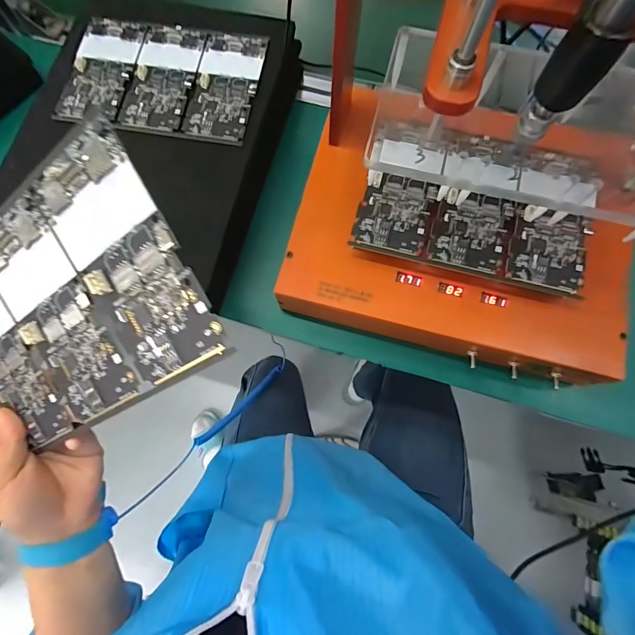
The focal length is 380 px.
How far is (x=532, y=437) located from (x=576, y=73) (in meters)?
1.007

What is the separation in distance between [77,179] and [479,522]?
111.5 centimetres

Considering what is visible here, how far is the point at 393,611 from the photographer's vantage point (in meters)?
0.210

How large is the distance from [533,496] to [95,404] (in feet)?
3.410

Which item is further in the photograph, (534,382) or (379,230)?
(534,382)

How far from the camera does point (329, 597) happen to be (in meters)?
0.219

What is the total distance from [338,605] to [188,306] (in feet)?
0.606

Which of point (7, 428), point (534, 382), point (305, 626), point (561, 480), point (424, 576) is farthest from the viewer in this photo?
point (561, 480)

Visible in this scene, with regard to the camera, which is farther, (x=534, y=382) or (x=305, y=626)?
(x=534, y=382)

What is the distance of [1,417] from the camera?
0.262 metres

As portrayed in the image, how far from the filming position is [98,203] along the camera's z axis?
0.199m

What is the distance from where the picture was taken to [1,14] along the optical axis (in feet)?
1.613

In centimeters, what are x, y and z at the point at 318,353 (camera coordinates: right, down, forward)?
(0.2, 10.4, 110.7)

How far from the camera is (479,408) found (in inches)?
40.92

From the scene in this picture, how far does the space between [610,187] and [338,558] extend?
1.347 feet

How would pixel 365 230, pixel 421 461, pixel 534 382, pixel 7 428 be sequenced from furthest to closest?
pixel 421 461, pixel 534 382, pixel 365 230, pixel 7 428

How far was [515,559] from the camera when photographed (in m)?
0.918

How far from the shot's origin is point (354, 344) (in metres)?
0.408

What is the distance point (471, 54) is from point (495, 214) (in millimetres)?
185

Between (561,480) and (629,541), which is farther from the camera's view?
(561,480)

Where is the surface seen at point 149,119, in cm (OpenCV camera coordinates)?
(-17.7, -20.9, 39.4)

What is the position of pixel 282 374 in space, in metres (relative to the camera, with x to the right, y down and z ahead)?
(-0.067, 0.106, 0.717)

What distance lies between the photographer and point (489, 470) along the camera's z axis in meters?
1.004
